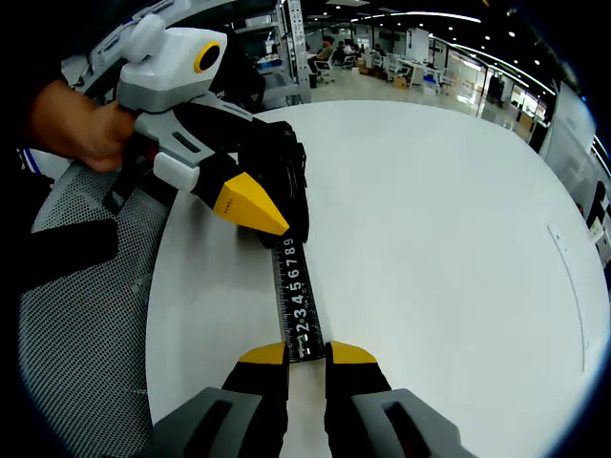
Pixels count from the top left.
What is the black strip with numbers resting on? The black numbered strip is on the white table.
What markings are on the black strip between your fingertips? White numbers and measuring lines.
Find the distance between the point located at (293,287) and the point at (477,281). approx. 16.7 centimeters
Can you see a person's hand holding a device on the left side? Yes, on the left.
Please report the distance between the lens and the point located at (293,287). approx. 12.7 centimeters
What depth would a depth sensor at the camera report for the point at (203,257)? approx. 17.7 centimeters
